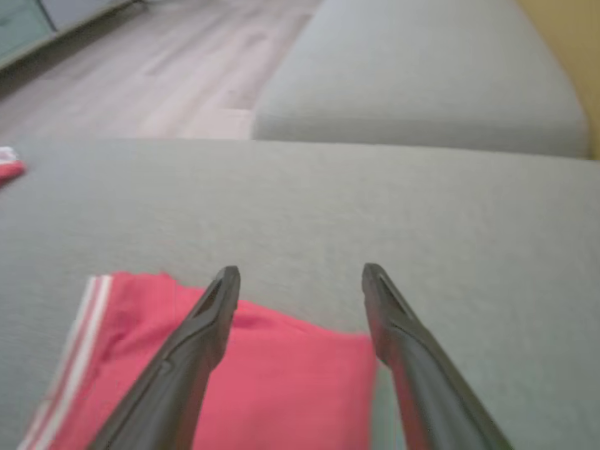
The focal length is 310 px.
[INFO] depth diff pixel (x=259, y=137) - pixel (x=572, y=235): 30 cm
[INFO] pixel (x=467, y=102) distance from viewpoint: 49 cm
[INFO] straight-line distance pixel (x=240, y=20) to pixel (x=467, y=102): 213 cm
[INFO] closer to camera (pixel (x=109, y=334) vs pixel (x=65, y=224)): pixel (x=109, y=334)
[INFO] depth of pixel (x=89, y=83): 166 cm
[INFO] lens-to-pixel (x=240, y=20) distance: 213 cm
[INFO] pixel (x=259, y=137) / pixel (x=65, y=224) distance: 34 cm
